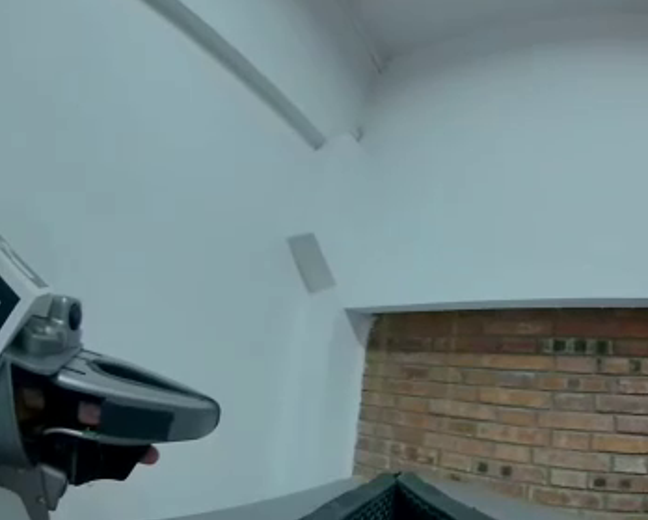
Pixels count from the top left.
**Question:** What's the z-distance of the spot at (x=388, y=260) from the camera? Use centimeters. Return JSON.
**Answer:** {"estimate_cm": 103.1}

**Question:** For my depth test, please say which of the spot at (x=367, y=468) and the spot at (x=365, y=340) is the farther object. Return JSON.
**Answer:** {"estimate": "spot at (x=365, y=340)"}

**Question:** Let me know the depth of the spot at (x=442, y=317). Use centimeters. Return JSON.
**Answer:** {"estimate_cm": 94.2}

